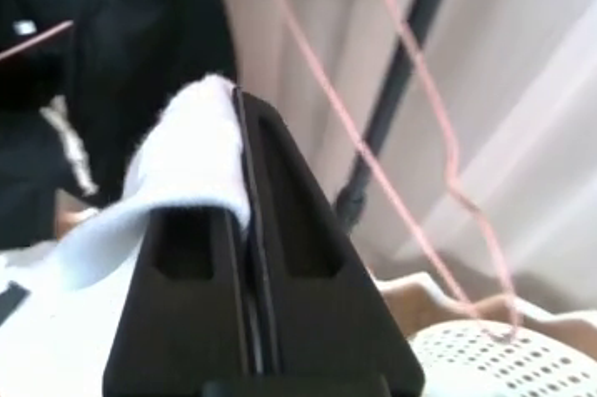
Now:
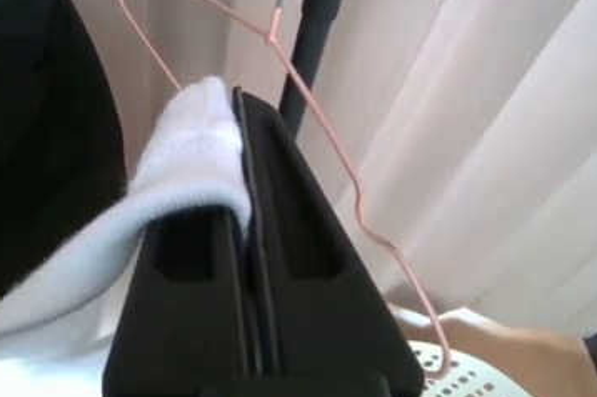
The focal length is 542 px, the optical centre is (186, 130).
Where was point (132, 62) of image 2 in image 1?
[263, 5]
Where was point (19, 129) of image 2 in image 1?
[148, 58]
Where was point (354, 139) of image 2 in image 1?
[489, 108]
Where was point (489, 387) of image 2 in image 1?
out of view
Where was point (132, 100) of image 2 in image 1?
[260, 43]
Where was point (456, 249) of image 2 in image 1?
[594, 243]
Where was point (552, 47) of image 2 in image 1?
out of view
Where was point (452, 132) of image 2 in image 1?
out of view
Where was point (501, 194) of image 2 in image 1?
out of view
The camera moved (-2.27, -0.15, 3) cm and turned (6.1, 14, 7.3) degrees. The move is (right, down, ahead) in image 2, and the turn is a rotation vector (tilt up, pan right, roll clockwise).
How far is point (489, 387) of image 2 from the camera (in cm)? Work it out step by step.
In image 1: out of view, so can't triangulate
Estimated depth ≈ 102.0 cm
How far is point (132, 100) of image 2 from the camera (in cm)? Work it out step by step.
In image 1: (260, 43)
Lens distortion: small
With the camera's turn undone = (260, 43) rotated by (-6.1, -14, -7.3) degrees = (119, 101)
Parallax in x = 119 − 132 = -13 px
Pixels from centre = 119 − 186 = -67 px
Depth = (focal length × move right − pixels from centre × move ahead) ÷ parallax = (542 × (-2.27) − (-67) × 3) ÷ (-13) = (-1230.34 − (-201)) ÷ (-13) = -1029.34 ÷ (-13) = 79.2 cm
